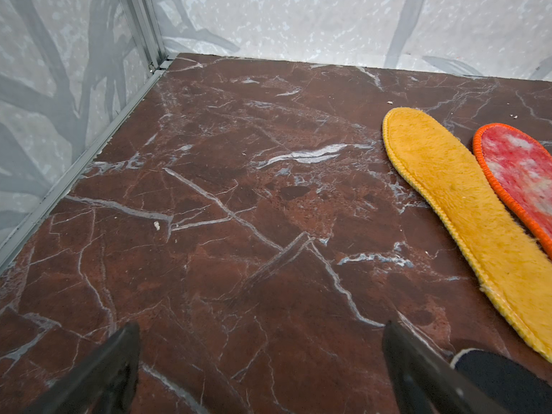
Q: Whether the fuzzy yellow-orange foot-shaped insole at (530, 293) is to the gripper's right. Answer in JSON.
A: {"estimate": true}
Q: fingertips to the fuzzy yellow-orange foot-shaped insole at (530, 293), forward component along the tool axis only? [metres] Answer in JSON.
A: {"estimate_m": 0.051}
